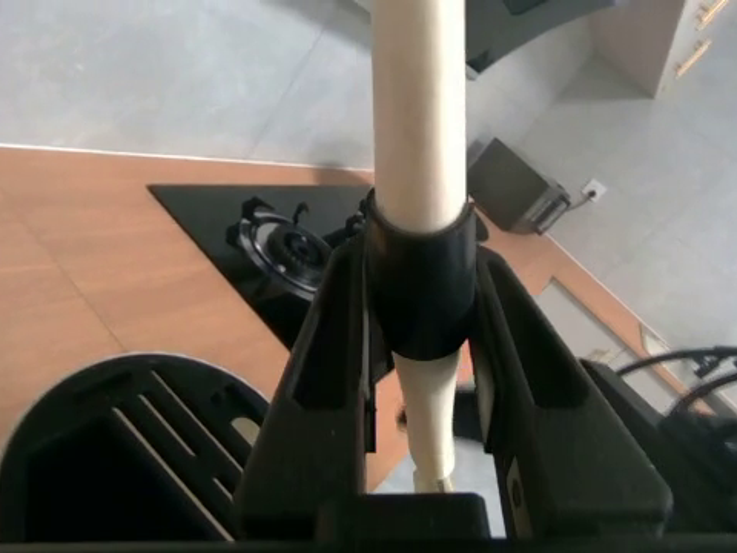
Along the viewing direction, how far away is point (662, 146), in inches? 57.8 inches
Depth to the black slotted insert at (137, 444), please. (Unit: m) 0.216 metres
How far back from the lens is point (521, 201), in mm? 1411 millimetres
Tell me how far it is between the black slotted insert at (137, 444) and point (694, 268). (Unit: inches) 65.4 inches
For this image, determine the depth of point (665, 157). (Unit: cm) 146.7 centimetres
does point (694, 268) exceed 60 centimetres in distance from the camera yes
